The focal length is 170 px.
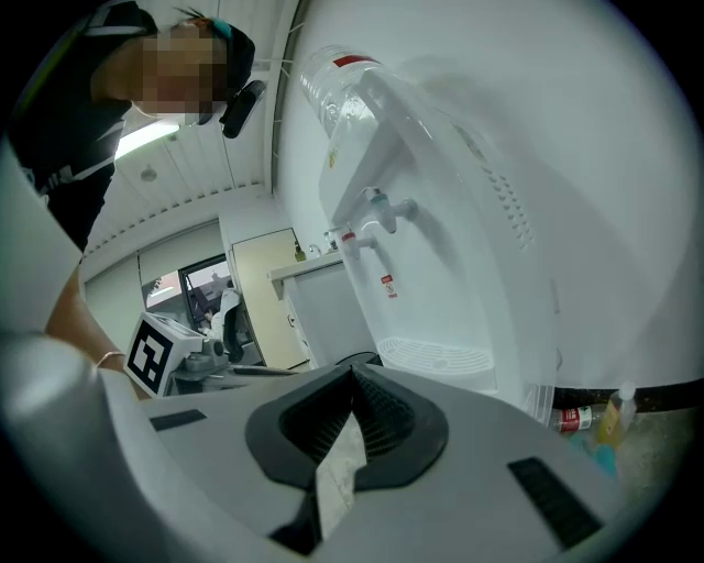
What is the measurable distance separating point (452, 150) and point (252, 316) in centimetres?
218.0

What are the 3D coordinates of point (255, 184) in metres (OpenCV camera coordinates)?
(-1.781, -1.755, 2.537)

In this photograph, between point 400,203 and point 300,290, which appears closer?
point 400,203

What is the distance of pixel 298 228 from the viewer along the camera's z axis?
207.6 cm

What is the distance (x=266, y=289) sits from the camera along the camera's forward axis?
1951mm

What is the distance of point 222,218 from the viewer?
2235 mm

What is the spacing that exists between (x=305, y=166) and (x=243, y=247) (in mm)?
1448

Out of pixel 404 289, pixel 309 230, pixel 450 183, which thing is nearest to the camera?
pixel 450 183

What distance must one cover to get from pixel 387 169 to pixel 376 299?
24.7cm

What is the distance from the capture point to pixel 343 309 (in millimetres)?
858

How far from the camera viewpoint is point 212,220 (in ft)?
7.733

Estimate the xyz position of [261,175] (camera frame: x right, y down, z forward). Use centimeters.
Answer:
(-160.5, -182.9, 240.4)

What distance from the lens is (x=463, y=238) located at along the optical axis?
0.461 feet

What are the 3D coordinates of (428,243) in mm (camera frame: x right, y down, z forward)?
(98, -48, 203)

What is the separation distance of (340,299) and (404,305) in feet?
1.973

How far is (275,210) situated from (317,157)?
1.827m

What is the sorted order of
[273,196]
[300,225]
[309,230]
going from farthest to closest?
[273,196]
[300,225]
[309,230]

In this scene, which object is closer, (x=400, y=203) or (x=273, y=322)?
(x=400, y=203)

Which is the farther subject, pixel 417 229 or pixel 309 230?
pixel 309 230

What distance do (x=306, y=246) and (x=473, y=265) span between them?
2.047 meters

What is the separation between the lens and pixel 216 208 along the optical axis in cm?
222.2

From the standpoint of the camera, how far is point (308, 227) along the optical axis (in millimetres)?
1715

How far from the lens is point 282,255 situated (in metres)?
2.181
